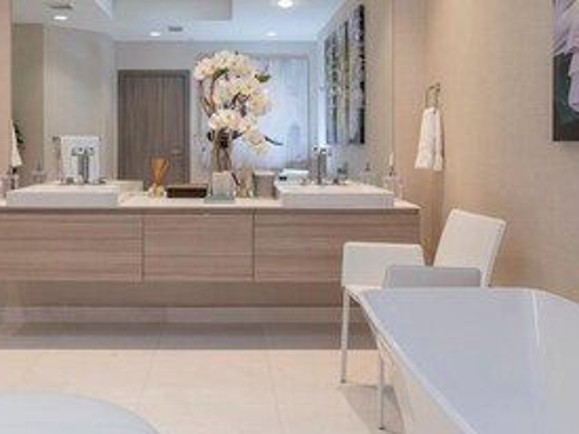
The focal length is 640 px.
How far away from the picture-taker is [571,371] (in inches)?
79.8

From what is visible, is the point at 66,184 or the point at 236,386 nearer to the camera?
the point at 236,386

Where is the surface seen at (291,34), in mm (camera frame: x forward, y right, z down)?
(3803, 4, -1107)

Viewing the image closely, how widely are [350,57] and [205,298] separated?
170 cm

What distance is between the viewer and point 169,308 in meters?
3.89

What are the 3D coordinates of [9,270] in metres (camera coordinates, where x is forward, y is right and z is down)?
(3.22, -1.46, 0.28)

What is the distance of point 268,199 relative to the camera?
3707mm

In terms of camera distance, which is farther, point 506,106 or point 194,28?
point 194,28

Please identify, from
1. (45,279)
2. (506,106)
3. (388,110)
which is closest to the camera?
(506,106)

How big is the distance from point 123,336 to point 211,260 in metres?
0.77

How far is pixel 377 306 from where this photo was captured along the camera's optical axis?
6.83ft

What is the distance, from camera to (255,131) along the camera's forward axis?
370cm

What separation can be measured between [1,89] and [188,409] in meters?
2.20

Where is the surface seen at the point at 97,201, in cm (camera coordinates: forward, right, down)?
(328, -101, -8)

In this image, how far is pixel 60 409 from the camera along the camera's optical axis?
1583 millimetres

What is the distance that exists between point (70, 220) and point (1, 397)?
1713mm

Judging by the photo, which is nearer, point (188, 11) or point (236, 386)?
point (236, 386)

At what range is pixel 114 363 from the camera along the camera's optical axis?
10.6 feet

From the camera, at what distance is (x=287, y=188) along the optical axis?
11.6 feet

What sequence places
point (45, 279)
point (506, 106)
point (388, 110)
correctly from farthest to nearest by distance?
point (388, 110), point (45, 279), point (506, 106)

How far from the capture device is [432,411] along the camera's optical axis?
1517 millimetres

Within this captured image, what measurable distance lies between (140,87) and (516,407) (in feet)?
8.54

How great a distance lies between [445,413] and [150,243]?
215cm
